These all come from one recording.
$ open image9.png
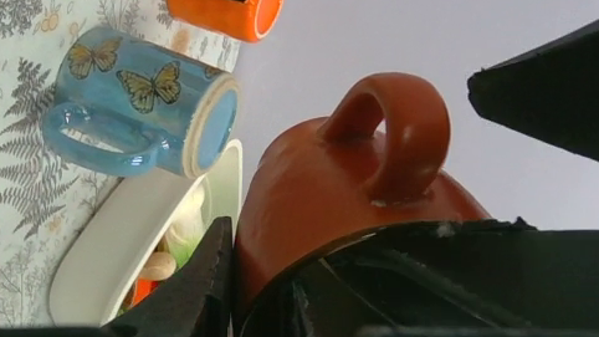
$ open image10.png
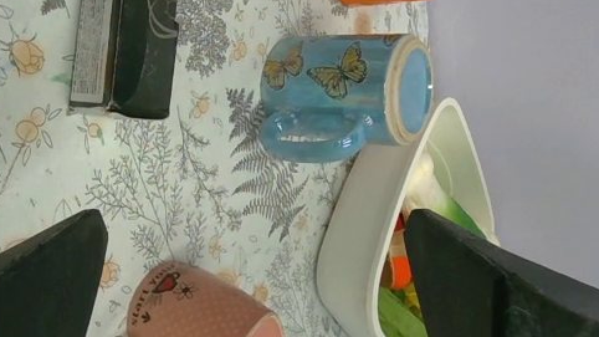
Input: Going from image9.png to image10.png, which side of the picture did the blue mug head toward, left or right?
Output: right
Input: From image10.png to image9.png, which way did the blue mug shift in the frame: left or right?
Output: left
